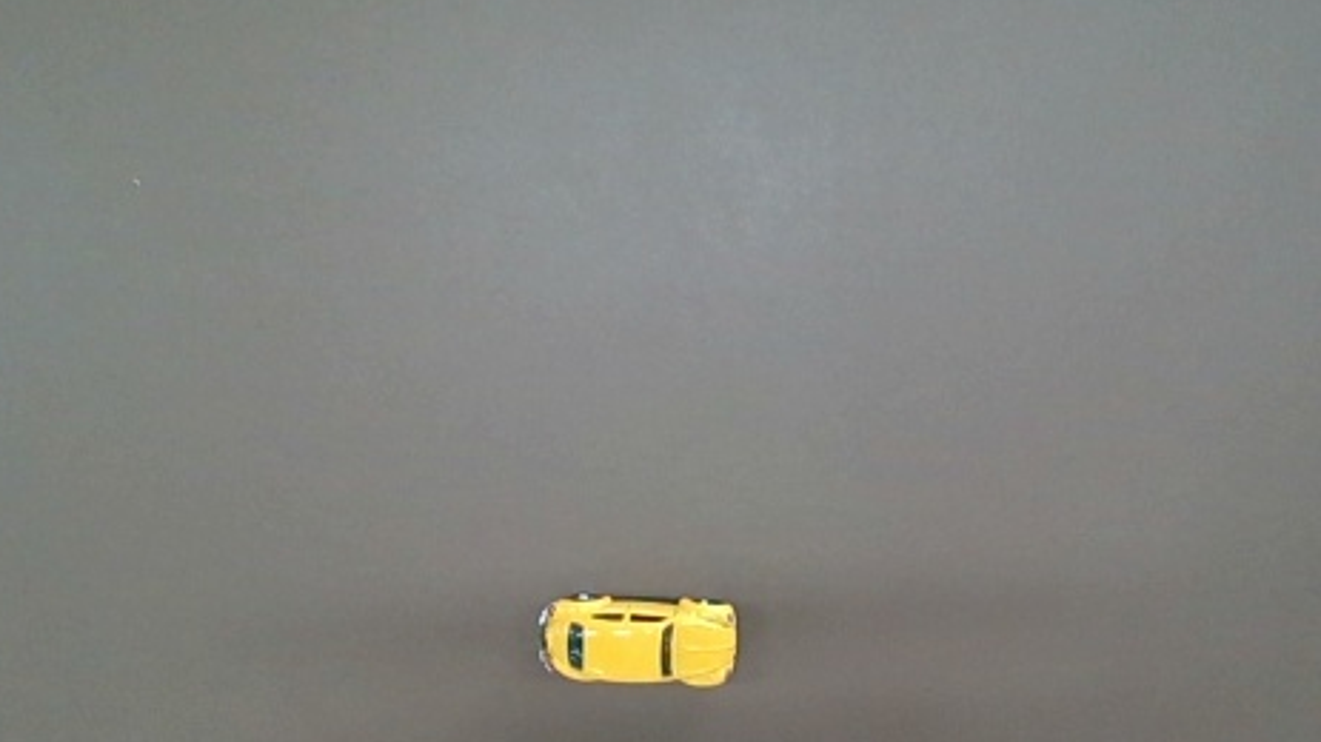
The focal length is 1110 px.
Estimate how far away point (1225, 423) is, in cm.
60.7
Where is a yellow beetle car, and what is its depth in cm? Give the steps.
Position in the image: (603, 637)
Edge pixels: (539, 637), (736, 643)
Size in pixels = sqrt((736 - 539)^2 + (643 - 637)^2) = 197 px
Actual size: about 10.8 cm
Distance from the camera = focal length * actual size / size in pixels = 1110 * 10.8 / 197 = 60.9 cm
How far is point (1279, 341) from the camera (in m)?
0.599
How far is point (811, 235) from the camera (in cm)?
59.5
